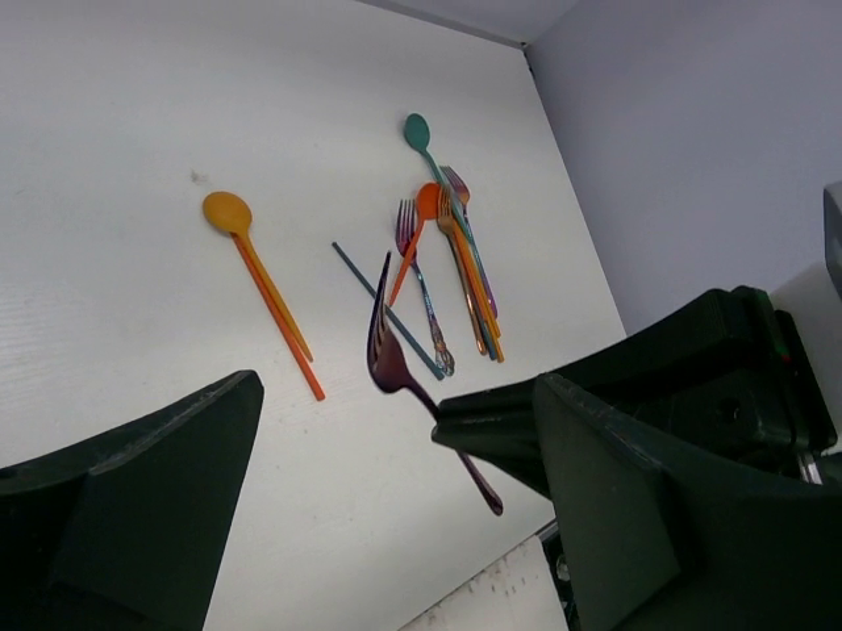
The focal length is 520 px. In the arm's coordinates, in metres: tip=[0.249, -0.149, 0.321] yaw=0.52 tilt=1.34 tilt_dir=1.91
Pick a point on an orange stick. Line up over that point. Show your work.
Orange stick: pixel (253, 270)
Going straight down, the gripper lands at: (155, 473)
Gap right in the picture ~ 0.047 m
Gap up in the picture ~ 0.181 m
Picture right, in the arm's axes = (cos(yaw), sin(yaw)) = (cos(0.52), sin(0.52)) = (0.868, 0.497)
Picture up, in the arm's axes = (-sin(yaw), cos(yaw)) = (-0.497, 0.868)
Move = gap right * picture right + gap up * picture up = 0.047 * (0.868, 0.497) + 0.181 * (-0.497, 0.868) = (-0.049, 0.180) m
New position = tip + move = (0.249, -0.149) + (-0.049, 0.180) = (0.200, 0.031) m
Length of the move = sqrt((-0.049)**2 + 0.180**2) = 0.187 m
Lined up before the move (within 0.02 m)? 0.187 >= 0.02, so no
